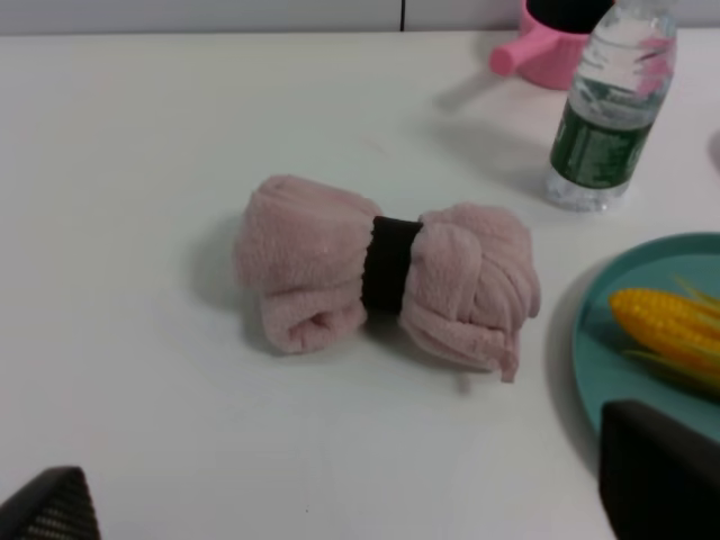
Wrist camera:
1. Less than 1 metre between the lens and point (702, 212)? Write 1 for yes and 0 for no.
1
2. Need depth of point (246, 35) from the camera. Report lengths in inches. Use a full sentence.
The distance between the lens and point (246, 35) is 27.9 inches.
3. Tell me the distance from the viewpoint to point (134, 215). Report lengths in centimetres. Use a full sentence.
The camera sees point (134, 215) at a depth of 53.7 centimetres.
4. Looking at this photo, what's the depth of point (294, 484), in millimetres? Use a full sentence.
Point (294, 484) has a depth from the camera of 401 millimetres.
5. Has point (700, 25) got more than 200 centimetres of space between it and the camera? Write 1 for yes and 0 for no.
0
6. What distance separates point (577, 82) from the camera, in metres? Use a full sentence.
Measured from the camera, point (577, 82) is 0.487 metres away.
